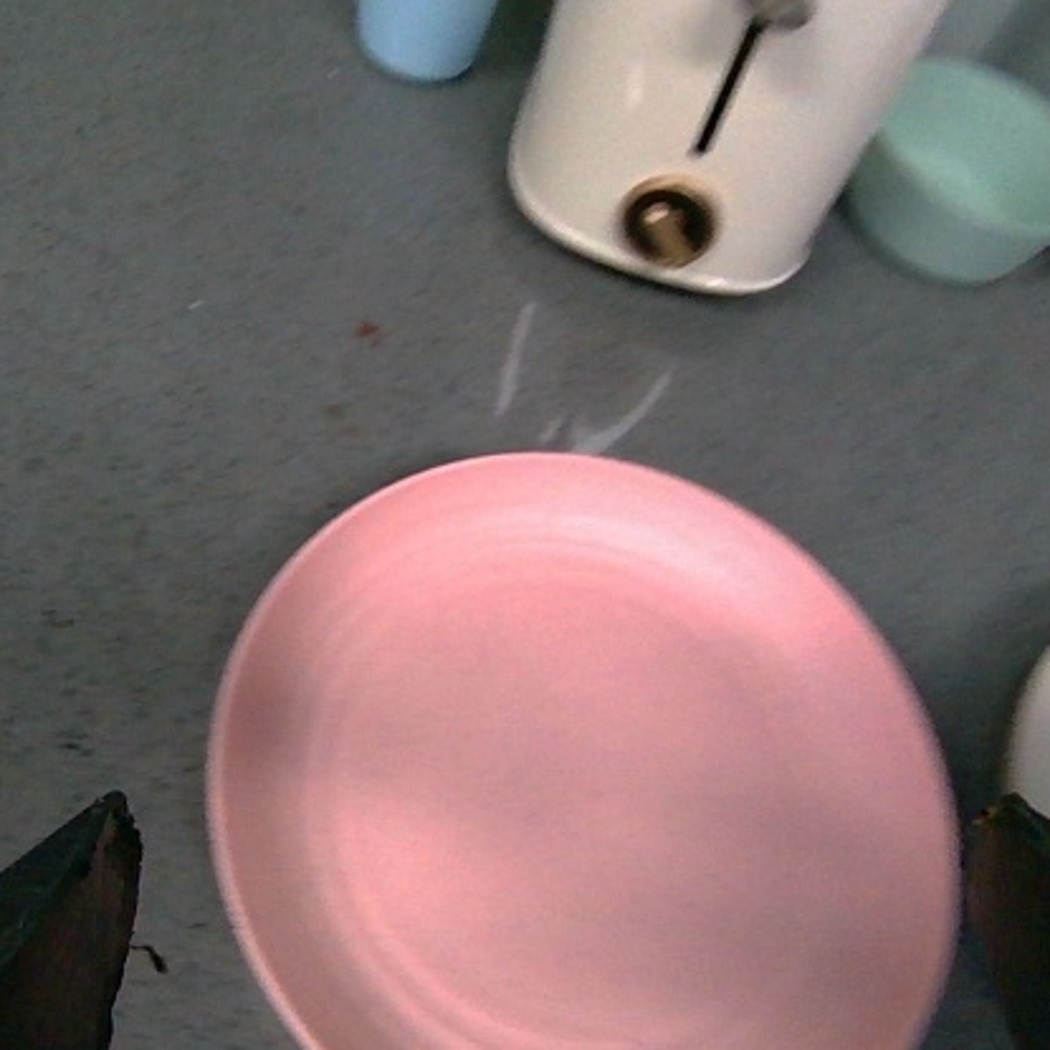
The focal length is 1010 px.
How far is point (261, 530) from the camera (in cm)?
34.7
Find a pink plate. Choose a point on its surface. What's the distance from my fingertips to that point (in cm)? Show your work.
Where the fingertips would meet: pixel (548, 835), depth ≈ 10.2 cm
Pink plate: pixel (580, 803), depth ≈ 32.1 cm
Forward = object depth − fingertip depth = 32.1 − 10.2 = 21.9 cm
Right of the fingertips ≈ 2.9 cm
Down from the fingertips ≈ 3.6 cm
Total distance = √(forward² + right² + down²) = √(21.9² + 2.9² + 3.6²) = 22.4 cm
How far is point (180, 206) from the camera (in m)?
0.415
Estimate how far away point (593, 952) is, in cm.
29.6
